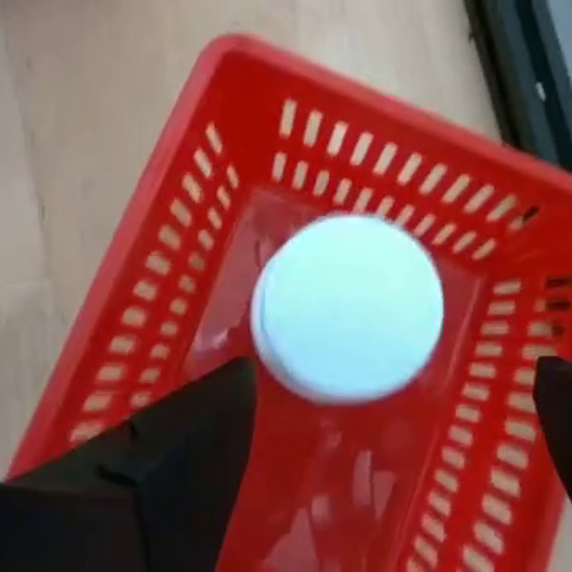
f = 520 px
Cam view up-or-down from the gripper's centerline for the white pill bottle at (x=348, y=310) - up
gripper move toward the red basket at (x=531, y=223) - 4.0 cm right, then 2.3 cm up, then 4.2 cm forward
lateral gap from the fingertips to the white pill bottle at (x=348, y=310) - 1.0 cm left
